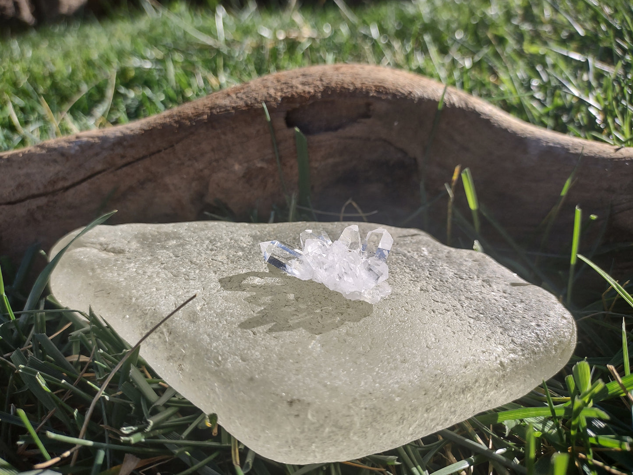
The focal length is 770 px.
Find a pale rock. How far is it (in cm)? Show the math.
Location: (316, 332)
Edge pixels: (54, 294), (560, 366)
Size in the image = sqrt((560 - 54)^2 + (366 - 294)^2) = 511 px
Physical size: about 14.8 cm
Depth = focal length * physical size / size in the image = 770 * 14.8 / 511 = 22.3 cm
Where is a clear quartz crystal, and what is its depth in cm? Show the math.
Location: (338, 261)
Edge pixels: (262, 249), (387, 268)
Size in the image = sqrt((387 - 262)^2 + (268 - 249)^2) = 126 px
Physical size: about 3.9 cm
Depth = focal length * physical size / size in the image = 770 * 3.9 / 126 = 23.8 cm
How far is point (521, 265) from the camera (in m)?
0.288
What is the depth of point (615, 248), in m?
0.284
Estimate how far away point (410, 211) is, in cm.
31.3
